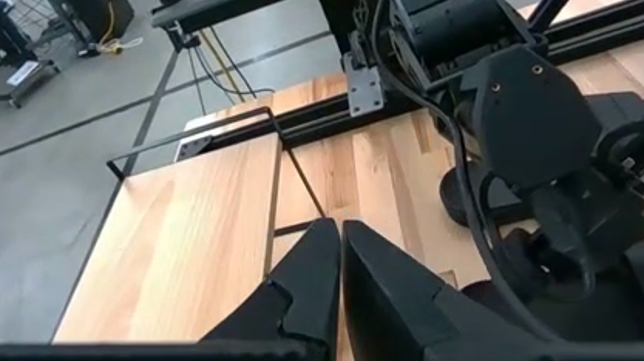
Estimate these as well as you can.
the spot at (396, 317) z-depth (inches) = 2.7
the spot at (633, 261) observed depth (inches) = 15.1
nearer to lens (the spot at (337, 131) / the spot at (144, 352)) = spot at (144, 352)
